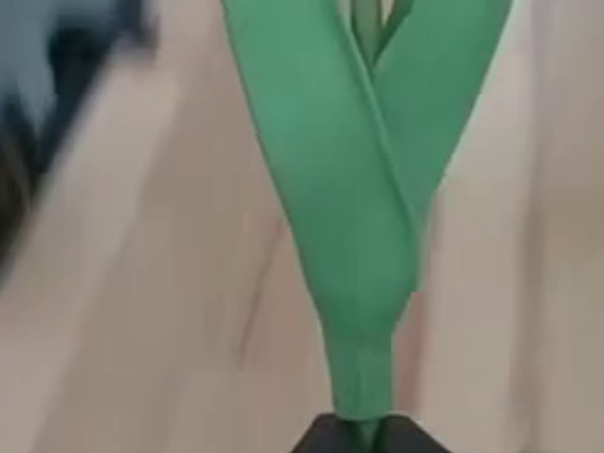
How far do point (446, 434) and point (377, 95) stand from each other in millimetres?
221

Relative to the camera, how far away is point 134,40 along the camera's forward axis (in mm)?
445

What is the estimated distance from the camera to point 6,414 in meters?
0.298

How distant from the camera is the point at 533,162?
0.398m

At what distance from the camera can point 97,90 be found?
42.0 centimetres

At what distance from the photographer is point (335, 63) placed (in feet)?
0.342

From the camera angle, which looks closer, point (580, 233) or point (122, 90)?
point (580, 233)

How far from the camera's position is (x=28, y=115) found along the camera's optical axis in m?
0.387

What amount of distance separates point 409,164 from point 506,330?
0.241 m

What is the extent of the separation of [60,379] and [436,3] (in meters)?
0.247

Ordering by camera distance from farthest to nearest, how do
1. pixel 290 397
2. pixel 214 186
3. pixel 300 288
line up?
pixel 214 186
pixel 300 288
pixel 290 397

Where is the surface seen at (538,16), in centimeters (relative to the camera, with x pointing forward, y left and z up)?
(47.6, -13.6, 12.0)

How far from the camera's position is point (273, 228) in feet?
1.190

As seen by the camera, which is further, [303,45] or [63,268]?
[63,268]

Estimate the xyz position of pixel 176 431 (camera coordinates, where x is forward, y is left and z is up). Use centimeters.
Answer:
(29.6, 4.7, -7.7)

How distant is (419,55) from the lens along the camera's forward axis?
10.7cm

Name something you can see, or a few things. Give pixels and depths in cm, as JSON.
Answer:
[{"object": "leaves", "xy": [355, 132], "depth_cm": 10.4}]

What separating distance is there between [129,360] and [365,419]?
0.230 metres
